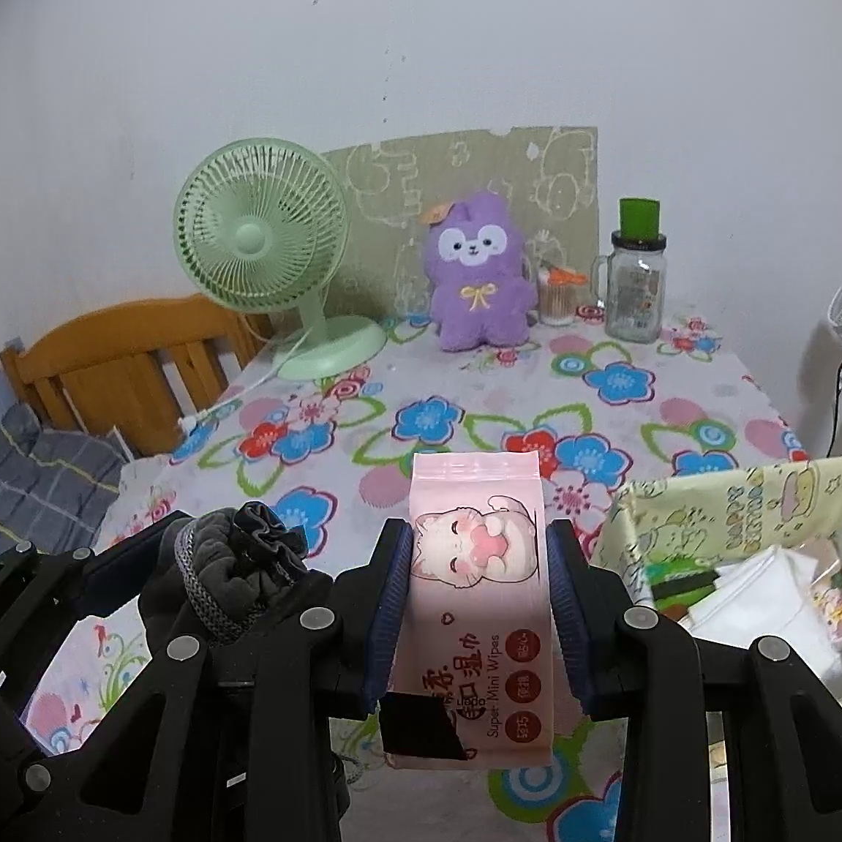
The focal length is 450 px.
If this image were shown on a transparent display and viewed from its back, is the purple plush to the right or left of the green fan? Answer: Left
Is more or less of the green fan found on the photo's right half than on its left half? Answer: Less
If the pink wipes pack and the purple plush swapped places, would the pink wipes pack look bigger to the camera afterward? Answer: No
